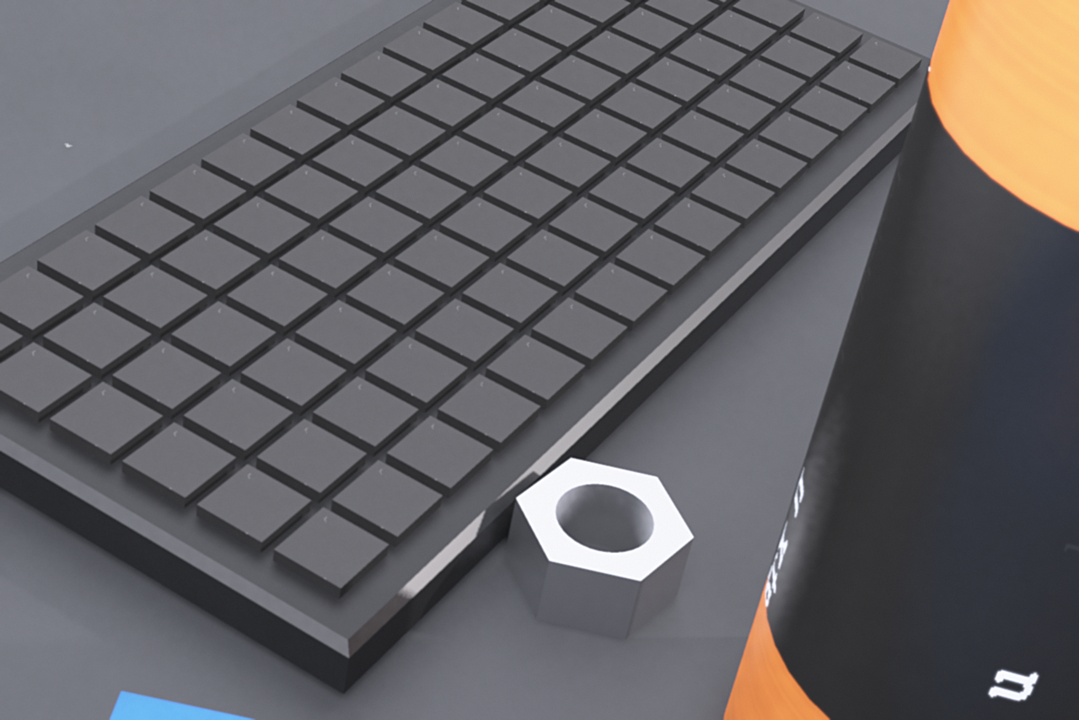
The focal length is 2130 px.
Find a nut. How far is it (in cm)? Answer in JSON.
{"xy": [609, 522], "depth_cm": 44.8}
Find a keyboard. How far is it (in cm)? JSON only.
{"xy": [421, 294], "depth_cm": 48.3}
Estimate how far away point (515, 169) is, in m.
0.529
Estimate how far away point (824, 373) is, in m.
0.513
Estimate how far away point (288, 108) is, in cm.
53.5
